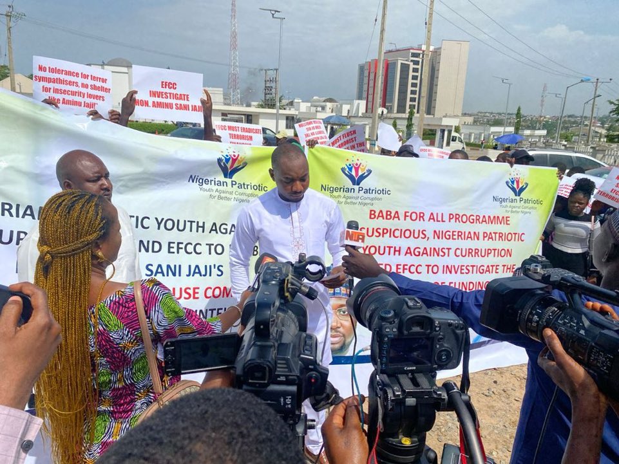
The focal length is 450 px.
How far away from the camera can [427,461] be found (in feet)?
4.14

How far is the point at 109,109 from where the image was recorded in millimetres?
3857

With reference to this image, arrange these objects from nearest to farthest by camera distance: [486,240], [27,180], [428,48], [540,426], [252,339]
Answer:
1. [252,339]
2. [540,426]
3. [27,180]
4. [486,240]
5. [428,48]

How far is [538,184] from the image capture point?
4461 millimetres

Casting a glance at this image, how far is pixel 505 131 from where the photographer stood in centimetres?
6103

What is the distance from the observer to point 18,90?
1403 inches

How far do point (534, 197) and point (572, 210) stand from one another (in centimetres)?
61

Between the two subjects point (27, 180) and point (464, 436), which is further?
point (27, 180)

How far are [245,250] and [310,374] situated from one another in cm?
208

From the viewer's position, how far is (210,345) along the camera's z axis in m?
1.12

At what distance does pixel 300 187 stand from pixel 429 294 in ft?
4.28

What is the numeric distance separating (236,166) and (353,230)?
1664 millimetres

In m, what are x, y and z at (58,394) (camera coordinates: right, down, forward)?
(-0.90, 0.59, 1.61)

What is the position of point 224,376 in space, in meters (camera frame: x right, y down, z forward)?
(-0.22, 0.38, 1.18)

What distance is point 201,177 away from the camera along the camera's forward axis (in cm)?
337

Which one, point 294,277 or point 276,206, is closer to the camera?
point 294,277

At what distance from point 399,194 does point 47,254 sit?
3.02 metres

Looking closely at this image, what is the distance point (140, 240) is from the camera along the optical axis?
3.18 m

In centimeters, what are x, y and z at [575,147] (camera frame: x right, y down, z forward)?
(2127, -680, 3572)

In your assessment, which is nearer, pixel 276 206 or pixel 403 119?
pixel 276 206

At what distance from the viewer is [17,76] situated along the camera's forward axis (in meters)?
42.2

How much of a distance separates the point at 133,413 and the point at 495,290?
4.29 ft

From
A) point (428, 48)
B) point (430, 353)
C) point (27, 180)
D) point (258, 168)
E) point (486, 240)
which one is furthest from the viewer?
point (428, 48)
